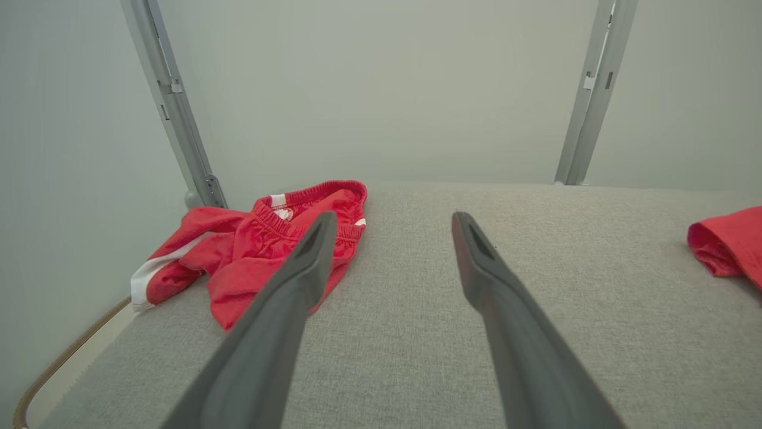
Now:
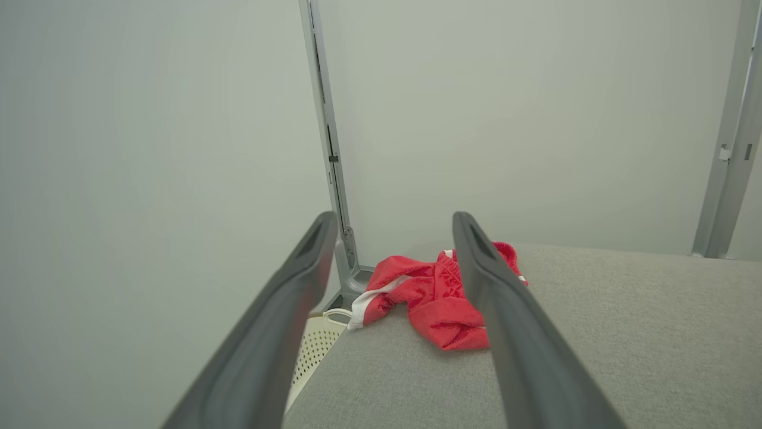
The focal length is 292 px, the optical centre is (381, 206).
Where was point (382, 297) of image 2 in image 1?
[175, 264]
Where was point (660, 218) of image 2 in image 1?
[528, 149]
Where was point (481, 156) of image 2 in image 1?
[355, 82]
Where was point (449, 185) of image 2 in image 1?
[324, 118]
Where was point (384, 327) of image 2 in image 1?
[179, 304]
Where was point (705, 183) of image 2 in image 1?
[569, 112]
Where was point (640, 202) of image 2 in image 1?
[511, 133]
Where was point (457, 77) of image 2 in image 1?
out of view
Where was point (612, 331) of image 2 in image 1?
[449, 275]
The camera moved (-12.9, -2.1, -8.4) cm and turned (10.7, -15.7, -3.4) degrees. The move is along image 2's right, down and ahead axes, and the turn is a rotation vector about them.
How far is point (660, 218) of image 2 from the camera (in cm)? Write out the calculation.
Same point in image 1: (528, 149)
Lens distortion: too large to triangulate
Estimated depth ≈ 68.4 cm
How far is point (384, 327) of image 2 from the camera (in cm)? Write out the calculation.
Same point in image 1: (179, 304)
Lens distortion: small
Without the rotation = (179, 304) rotated by (-10.7, 15.7, 3.4) degrees = (264, 341)
Shift in x = 264 - 384 = -120 px
Pixels from centre = 264 - 381 = -117 px
Depth = (focal length · move right - pixels from centre · move ahead) / shift = (292 · (-12.9) - (-117) · (-8.4)) / (-120) = (-3766.8 - 982.8) / (-120) = -4749.6 / (-120) = 39.6 cm
